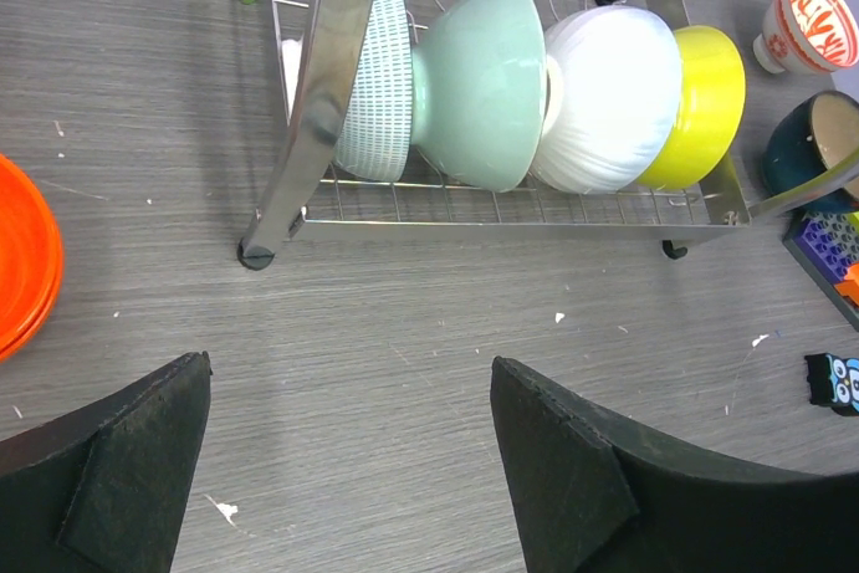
[request] To get my fingers lined up with the white ribbed bowl seen at [612, 42], which way and how far do I move sideways?
A: left 14.9 centimeters
B: right 14.9 centimeters
[reply] B
[request] Is the yellow bowl seen at [715, 75] inside 76 centimeters of the manipulator's finger tips?
A: Yes
B: No
[reply] A
[request] Gripper pointing at the pale teal bowl seen at [480, 83] with under 3.3 centimeters of offset from its axis?
A: No
B: Yes
[reply] A
[request] Along the approach axis only, how far from the fingertips to the white ribbed bowl seen at [612, 42]?
A: 8.9 centimeters
B: 36.6 centimeters
C: 14.2 centimeters
D: 22.8 centimeters
[reply] D
